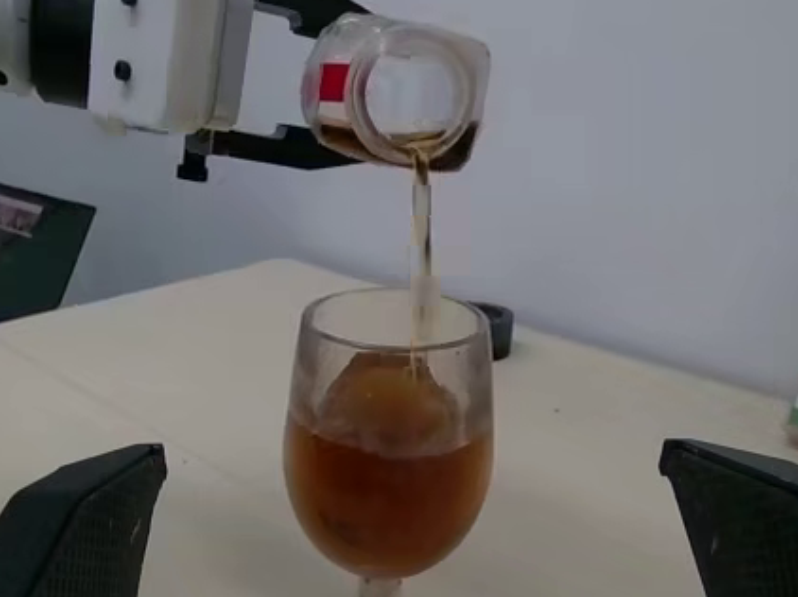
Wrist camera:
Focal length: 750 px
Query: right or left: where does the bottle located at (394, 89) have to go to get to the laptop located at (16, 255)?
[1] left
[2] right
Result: [1] left
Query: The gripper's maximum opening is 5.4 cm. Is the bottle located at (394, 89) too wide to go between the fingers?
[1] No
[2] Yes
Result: [1] No
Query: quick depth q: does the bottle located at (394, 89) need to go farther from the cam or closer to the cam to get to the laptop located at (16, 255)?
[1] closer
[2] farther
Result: [2] farther
